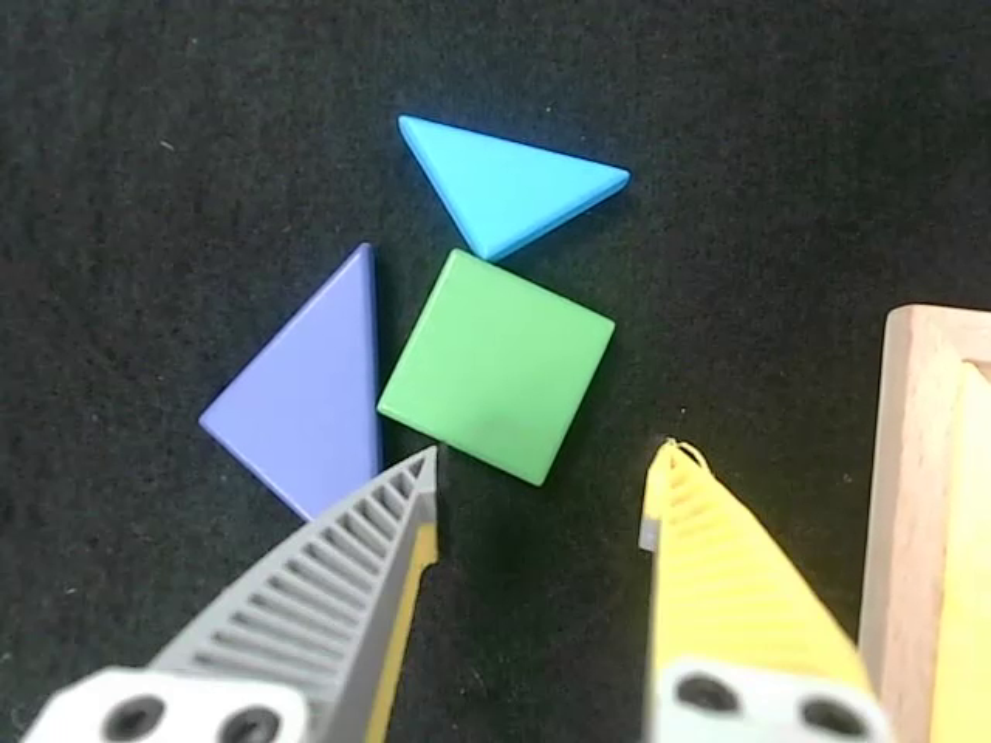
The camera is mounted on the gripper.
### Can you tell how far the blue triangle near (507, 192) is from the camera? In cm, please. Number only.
14

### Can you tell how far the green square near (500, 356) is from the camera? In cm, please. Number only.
13

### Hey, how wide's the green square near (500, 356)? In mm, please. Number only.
34

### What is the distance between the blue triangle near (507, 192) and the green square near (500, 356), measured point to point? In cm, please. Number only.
3

